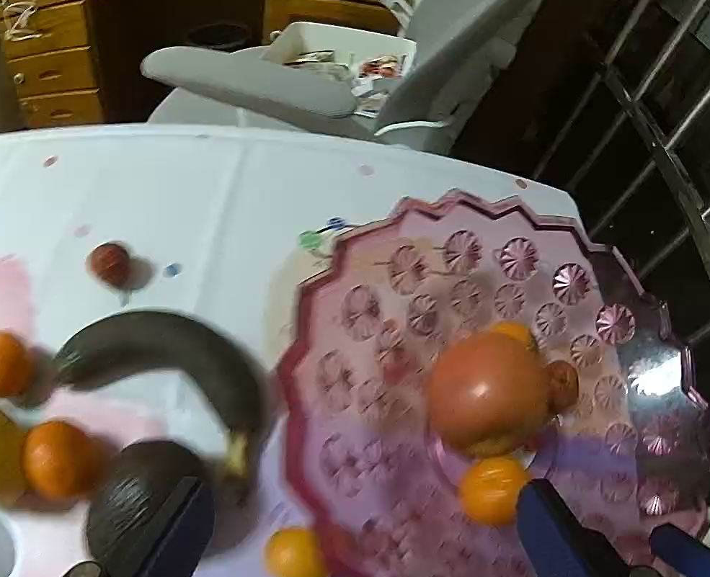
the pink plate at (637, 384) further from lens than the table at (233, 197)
Nope
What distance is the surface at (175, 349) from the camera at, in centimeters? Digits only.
22.9
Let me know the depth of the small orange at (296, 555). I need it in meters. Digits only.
0.178
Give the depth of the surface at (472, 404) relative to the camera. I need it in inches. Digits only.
8.0
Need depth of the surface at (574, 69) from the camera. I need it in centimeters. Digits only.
66.0
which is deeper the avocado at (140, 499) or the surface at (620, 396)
surface at (620, 396)
